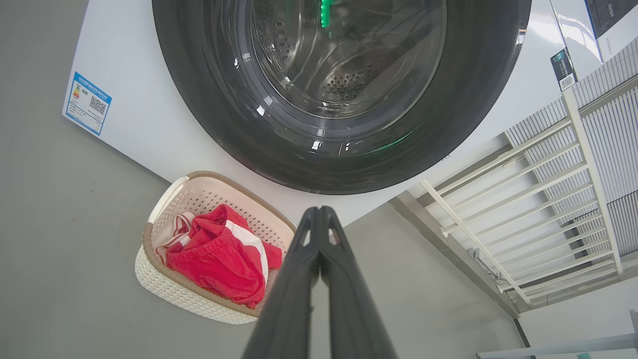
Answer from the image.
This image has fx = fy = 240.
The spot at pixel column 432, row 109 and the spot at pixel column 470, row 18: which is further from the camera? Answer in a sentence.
Of the spot at pixel column 432, row 109 and the spot at pixel column 470, row 18, the one sitting further away is the spot at pixel column 432, row 109.

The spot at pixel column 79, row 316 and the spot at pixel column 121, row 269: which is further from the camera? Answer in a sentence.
Of the spot at pixel column 79, row 316 and the spot at pixel column 121, row 269, the one sitting further away is the spot at pixel column 121, row 269.

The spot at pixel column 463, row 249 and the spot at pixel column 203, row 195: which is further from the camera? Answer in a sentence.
Of the spot at pixel column 463, row 249 and the spot at pixel column 203, row 195, the one sitting further away is the spot at pixel column 463, row 249.

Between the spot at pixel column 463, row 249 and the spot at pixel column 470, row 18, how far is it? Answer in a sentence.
Taking depth into account, the spot at pixel column 470, row 18 and the spot at pixel column 463, row 249 are 225.7cm apart.

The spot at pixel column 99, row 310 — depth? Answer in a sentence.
The spot at pixel column 99, row 310 appears at a camera distance of 37.7cm.

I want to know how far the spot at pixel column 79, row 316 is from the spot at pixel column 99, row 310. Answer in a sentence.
Taking depth into account, the spot at pixel column 79, row 316 and the spot at pixel column 99, row 310 are 2.7cm apart.

